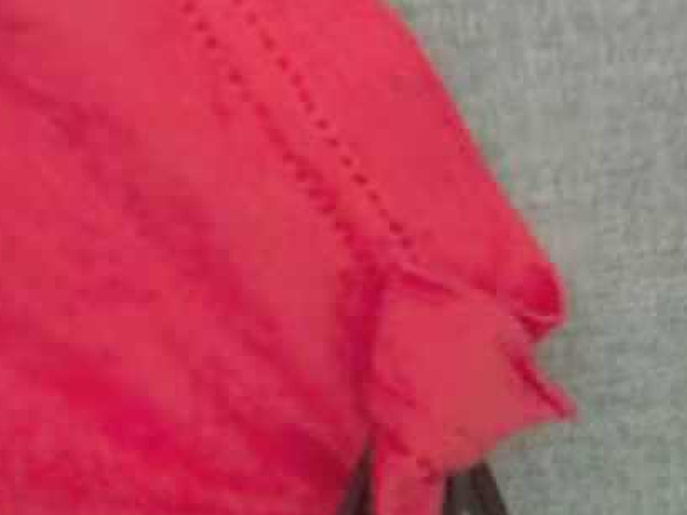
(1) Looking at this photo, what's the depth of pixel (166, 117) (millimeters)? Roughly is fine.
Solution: 100
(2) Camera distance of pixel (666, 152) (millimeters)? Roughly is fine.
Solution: 100
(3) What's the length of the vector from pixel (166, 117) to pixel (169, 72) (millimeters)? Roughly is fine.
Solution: 5
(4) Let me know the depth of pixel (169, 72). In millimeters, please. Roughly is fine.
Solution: 99
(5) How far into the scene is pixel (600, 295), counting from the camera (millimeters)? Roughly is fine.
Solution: 103
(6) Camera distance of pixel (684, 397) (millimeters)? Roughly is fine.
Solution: 103
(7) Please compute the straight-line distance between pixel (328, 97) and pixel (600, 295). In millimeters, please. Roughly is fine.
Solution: 41
